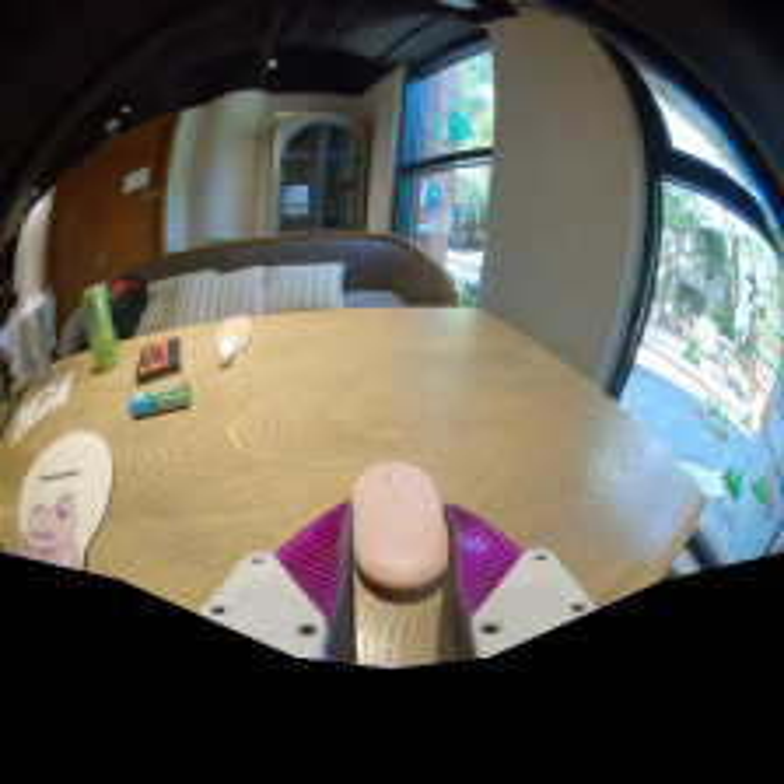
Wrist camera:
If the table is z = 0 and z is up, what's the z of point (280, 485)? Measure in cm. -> 0 centimetres.
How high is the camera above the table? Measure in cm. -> 18 centimetres.
